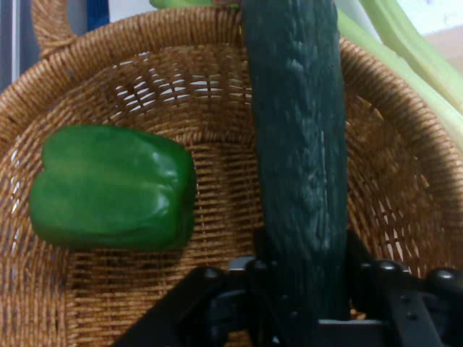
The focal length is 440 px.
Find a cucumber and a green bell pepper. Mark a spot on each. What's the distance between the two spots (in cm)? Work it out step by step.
Cucumber: at (301, 144), depth: about 14.6 cm
Green bell pepper: at (111, 188), depth: about 21.7 cm
Difference in the image plane: about 8.4 cm
Depth difference = 21.7 - 14.6 = 7.1 cm
Distance = sqrt(difference in the image plane^2 + depth difference^2) = sqrt(8.4^2 + 7.1^2) = 11.0 cm
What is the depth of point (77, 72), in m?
0.243
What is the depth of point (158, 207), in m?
0.214
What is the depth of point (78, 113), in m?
0.261
